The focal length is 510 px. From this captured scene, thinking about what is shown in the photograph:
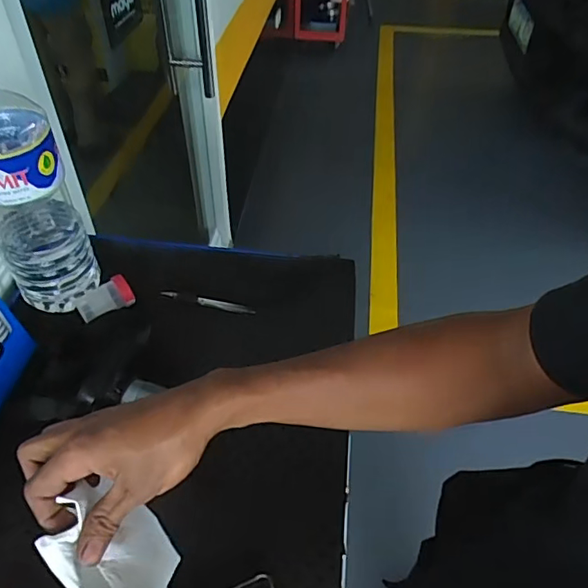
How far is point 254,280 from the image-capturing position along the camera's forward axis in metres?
0.73

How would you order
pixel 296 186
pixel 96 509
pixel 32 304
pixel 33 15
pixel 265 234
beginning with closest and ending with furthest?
pixel 96 509
pixel 32 304
pixel 296 186
pixel 265 234
pixel 33 15

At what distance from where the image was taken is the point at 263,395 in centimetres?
39.4

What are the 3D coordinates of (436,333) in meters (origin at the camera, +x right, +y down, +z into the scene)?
(0.113, 0.031, 0.413)

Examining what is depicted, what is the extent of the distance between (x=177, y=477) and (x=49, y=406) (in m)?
0.23

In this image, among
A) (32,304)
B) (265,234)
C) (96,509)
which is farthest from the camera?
(265,234)

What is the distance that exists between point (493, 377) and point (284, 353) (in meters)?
0.37

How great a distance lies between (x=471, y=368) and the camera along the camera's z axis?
1.337 feet

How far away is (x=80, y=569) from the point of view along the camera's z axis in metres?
0.36

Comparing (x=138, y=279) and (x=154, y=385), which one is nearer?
(x=154, y=385)

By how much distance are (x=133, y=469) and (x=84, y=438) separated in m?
0.04

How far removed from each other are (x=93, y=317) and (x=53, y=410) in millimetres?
150

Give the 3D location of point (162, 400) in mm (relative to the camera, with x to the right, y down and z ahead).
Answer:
(-101, 82, 393)

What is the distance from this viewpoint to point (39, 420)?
54.1 centimetres

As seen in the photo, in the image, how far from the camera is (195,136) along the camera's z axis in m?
1.71

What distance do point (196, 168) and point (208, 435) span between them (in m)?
1.65

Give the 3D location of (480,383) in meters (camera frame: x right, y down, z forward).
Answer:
(0.146, 0.070, 0.411)

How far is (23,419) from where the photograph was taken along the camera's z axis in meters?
0.55

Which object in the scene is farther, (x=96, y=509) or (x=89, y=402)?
(x=89, y=402)

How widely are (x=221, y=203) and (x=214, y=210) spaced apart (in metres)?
0.10

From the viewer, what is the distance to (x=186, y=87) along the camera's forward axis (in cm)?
152.6

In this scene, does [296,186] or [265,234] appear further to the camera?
[265,234]

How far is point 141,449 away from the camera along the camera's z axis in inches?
14.48
